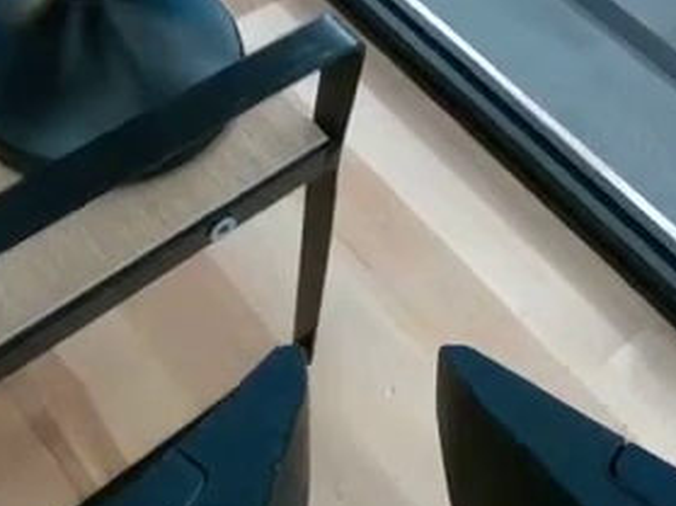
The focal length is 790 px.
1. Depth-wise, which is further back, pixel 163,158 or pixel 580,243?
pixel 580,243
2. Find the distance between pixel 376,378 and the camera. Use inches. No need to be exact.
12
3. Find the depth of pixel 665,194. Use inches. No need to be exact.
57
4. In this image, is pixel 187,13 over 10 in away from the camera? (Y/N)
N
